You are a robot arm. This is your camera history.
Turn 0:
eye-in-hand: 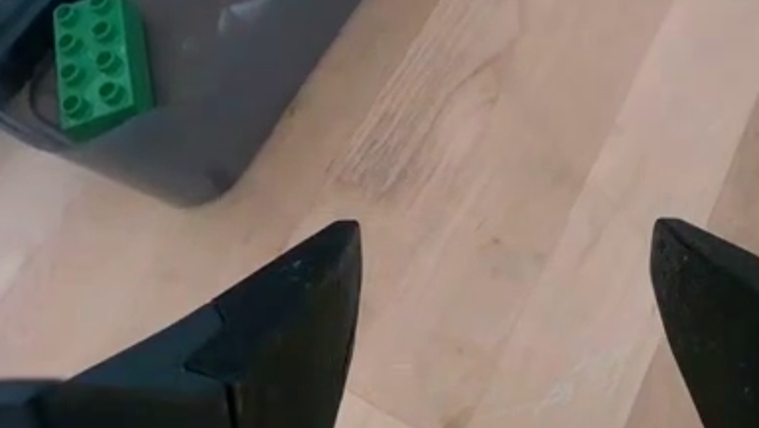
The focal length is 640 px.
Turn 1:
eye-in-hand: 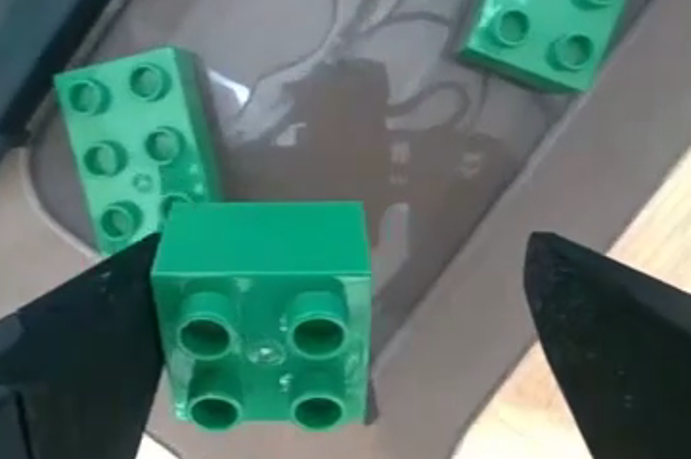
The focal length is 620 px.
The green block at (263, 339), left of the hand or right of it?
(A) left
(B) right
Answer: A
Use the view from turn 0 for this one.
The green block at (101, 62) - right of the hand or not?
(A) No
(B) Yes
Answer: A
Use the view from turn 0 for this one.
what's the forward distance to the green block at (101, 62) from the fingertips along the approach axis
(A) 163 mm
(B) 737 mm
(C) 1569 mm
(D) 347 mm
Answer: A
